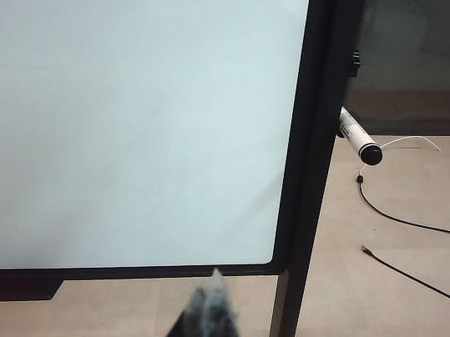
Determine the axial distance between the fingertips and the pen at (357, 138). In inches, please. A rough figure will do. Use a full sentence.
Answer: To be level with the pen at (357, 138), the gripper must still advance 7 inches.
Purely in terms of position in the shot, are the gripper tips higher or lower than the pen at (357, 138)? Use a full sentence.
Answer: The gripper tips are lower in the shot.
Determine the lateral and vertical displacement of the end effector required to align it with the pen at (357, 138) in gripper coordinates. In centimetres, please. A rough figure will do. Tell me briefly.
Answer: The gripper should go 9 centimetres right and 6 centimetres down.
